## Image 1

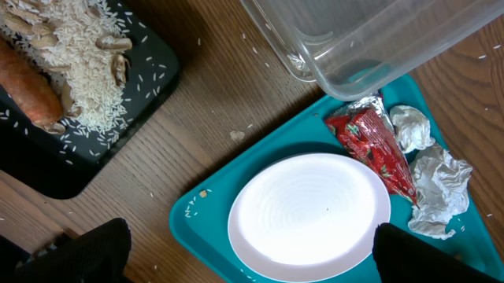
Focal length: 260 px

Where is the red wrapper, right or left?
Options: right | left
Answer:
right
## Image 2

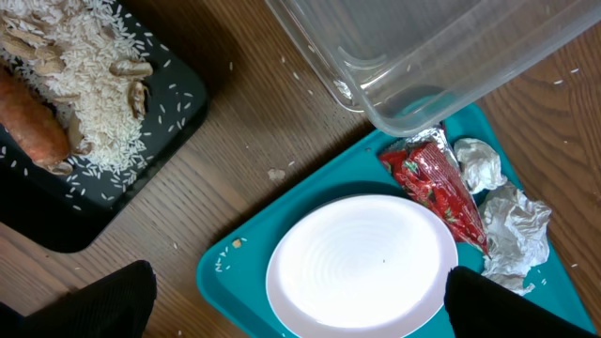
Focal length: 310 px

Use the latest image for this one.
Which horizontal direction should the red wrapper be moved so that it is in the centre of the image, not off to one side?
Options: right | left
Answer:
left
